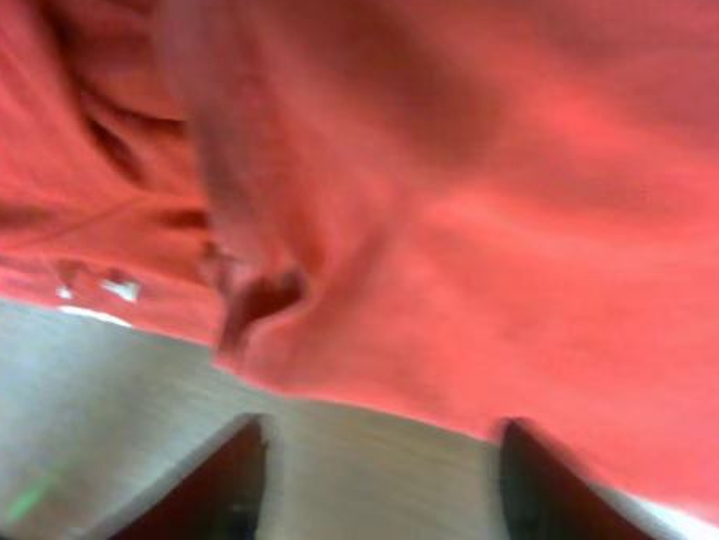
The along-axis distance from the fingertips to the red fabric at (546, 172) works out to 8 cm.
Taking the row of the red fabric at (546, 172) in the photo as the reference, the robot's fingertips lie below it.
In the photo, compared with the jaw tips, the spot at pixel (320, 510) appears lower.
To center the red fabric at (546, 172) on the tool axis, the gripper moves 5 cm to the right and 3 cm up.
